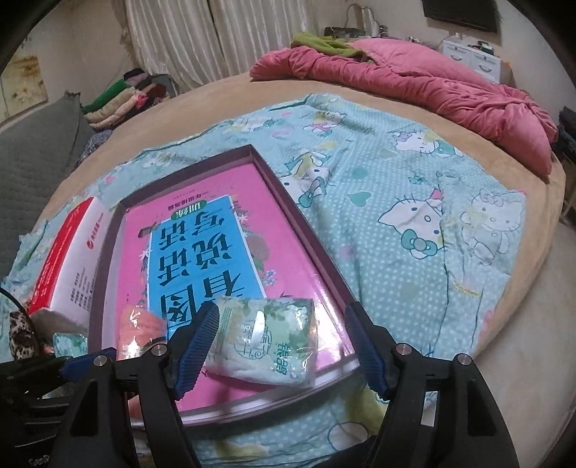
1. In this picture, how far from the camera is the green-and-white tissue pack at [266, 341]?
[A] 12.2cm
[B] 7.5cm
A
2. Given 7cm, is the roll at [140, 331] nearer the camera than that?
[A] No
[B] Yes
A
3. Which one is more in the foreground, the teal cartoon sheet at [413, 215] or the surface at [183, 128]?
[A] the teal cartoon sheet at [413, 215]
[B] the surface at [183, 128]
A
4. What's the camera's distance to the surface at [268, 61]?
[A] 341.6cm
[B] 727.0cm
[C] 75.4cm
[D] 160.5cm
C
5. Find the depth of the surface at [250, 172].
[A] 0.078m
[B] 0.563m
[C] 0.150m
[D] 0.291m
D
